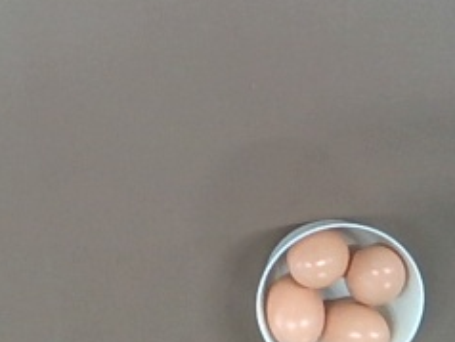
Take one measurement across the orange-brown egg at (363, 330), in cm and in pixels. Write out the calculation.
True size ≈ 4.5 cm
Endpoints: (325, 326), (389, 334)
Size in the image = √((389 − 325)² + (334 − 326)²) = 64 px
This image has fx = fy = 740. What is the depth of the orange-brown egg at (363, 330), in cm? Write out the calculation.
Depth = focal length × true size / size in the image = 740 × 4.5 / 64 = 52.0 cm
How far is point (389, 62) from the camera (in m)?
0.537
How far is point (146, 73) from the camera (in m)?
0.539
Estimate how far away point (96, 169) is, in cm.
55.1
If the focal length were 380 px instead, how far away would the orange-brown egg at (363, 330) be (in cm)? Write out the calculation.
Depth = focal length × true size / size in the image = 380 × 4.5 / 64 = 26.7 cm
